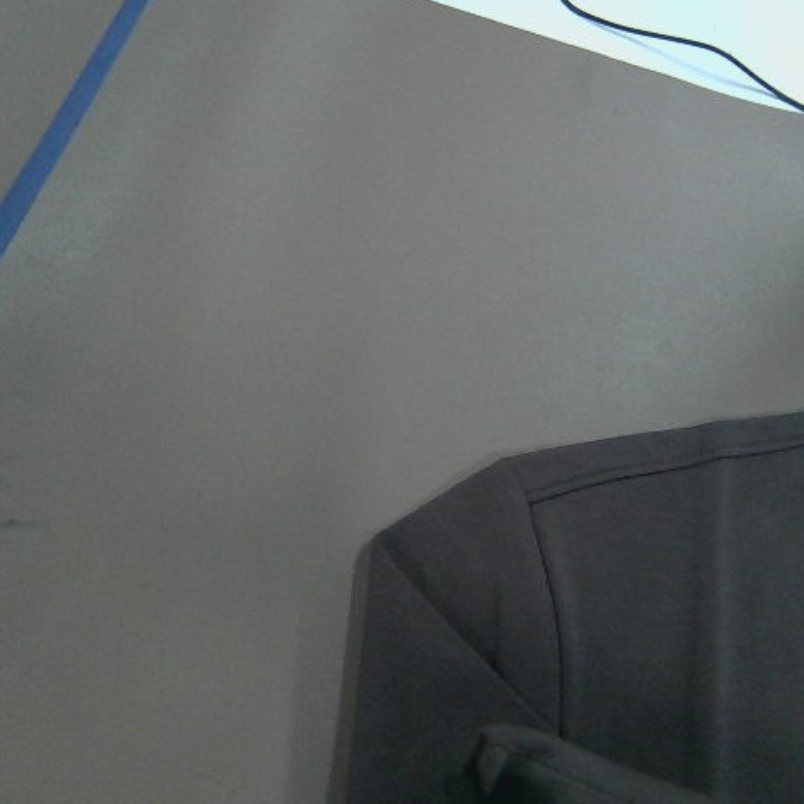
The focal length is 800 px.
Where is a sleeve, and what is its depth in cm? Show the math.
Location: (459, 631)
Edge pixels: (363, 627), (557, 645)
Size in pixels = sqrt((557 - 363)**2 + (645 - 627)**2) = 195 px
Real size ~ 6.3 cm
Distance from the camera = focal length * real size / size in pixels = 800 * 6.3 / 195 = 25.8 cm
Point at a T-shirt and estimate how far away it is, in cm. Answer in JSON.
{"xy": [715, 610], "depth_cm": 27.6}
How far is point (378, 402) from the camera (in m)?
0.285
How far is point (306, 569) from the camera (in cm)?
25.6
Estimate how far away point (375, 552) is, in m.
0.263
